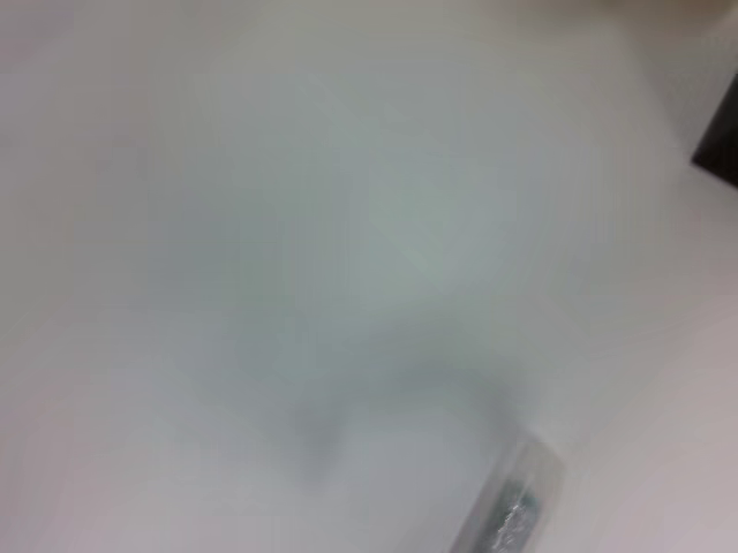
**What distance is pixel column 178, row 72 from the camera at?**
0.282 m

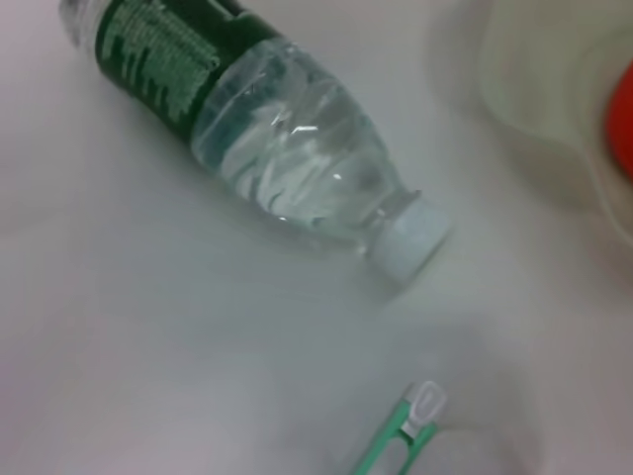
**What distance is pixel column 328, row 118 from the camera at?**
0.216 m

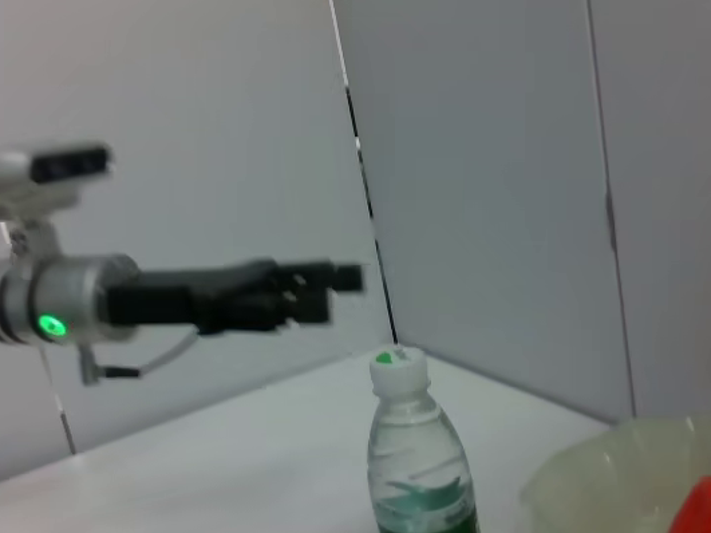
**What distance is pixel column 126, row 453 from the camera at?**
0.843 m

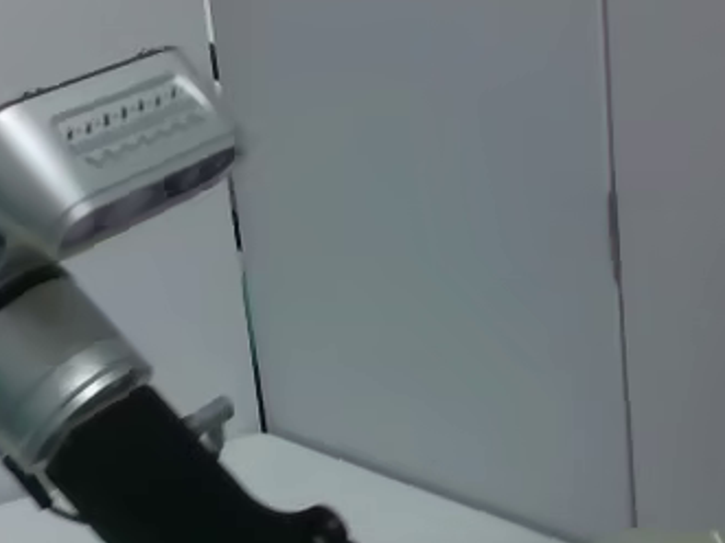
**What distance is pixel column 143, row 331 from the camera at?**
0.991 m

